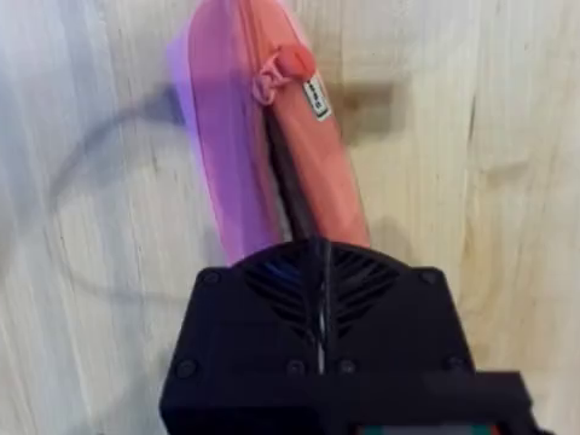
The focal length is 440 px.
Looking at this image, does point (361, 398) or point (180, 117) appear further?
point (180, 117)

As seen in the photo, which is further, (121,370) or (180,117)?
(121,370)

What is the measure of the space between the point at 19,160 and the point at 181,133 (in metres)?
0.10

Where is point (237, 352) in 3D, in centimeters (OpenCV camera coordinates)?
(-1.4, 3.7, 12.2)

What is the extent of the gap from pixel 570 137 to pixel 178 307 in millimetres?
305

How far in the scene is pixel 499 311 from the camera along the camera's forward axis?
344mm

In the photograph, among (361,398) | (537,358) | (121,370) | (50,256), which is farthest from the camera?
(537,358)

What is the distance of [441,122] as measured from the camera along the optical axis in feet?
0.96

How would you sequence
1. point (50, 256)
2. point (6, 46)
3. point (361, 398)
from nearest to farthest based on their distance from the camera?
point (361, 398)
point (6, 46)
point (50, 256)

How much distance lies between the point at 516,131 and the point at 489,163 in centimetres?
2.8

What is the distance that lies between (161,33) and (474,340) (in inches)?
12.49

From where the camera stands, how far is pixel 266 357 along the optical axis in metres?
0.12

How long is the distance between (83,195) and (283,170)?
14.9 cm

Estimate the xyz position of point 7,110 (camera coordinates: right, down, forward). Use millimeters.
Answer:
(-164, -63, 267)

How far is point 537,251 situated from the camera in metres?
0.33

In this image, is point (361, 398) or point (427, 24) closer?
point (361, 398)

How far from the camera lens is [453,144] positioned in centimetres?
29.8

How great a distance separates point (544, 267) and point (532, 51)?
6.44 inches

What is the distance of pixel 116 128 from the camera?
10.87 inches

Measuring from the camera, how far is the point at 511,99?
293mm

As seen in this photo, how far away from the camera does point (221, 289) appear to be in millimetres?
149

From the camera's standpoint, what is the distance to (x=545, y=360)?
1.194 feet

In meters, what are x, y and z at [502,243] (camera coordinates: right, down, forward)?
(0.160, 0.020, 0.325)
